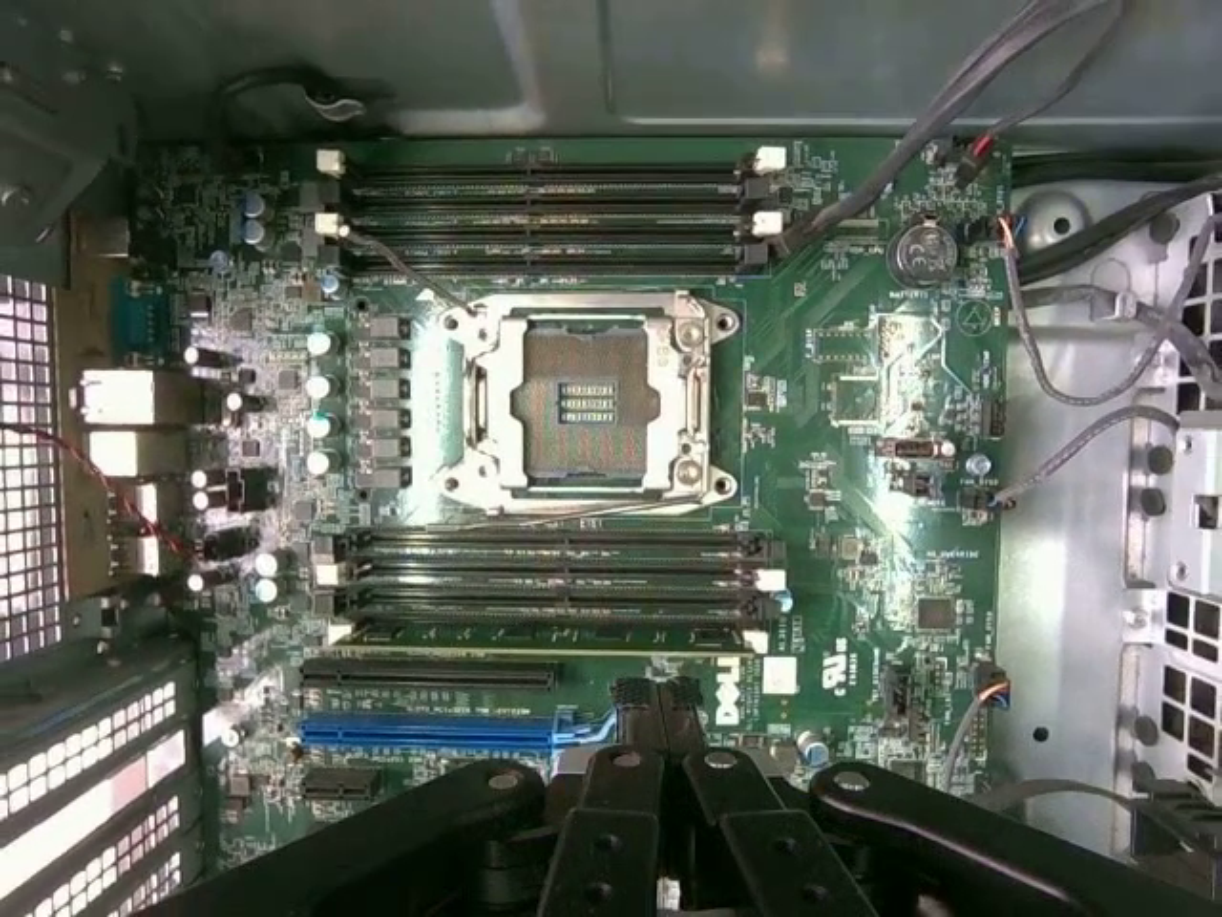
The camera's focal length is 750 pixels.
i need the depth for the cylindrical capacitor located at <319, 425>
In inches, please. 10.2 inches
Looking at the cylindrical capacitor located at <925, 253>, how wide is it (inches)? 0.9 inches
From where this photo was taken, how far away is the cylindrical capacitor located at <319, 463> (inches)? 10.2 inches
